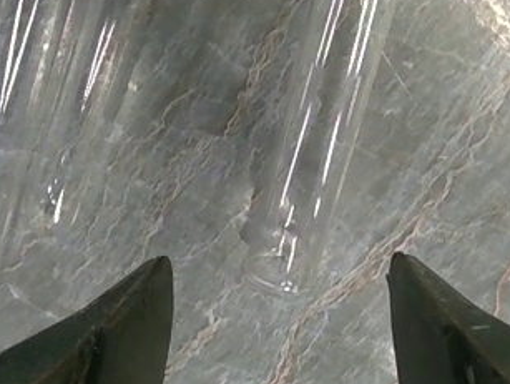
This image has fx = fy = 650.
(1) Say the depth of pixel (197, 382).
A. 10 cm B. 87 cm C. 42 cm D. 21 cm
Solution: D
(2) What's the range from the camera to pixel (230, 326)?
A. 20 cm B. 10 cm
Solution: A
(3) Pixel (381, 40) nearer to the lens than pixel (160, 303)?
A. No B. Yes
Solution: A
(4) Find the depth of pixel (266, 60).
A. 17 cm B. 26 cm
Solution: A
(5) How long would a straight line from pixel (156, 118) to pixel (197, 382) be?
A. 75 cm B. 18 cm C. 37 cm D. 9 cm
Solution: D
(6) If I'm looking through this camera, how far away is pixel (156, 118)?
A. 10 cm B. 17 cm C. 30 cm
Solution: B
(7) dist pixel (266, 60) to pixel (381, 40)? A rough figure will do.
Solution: 3 cm
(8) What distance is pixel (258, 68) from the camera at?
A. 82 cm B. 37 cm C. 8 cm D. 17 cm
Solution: D
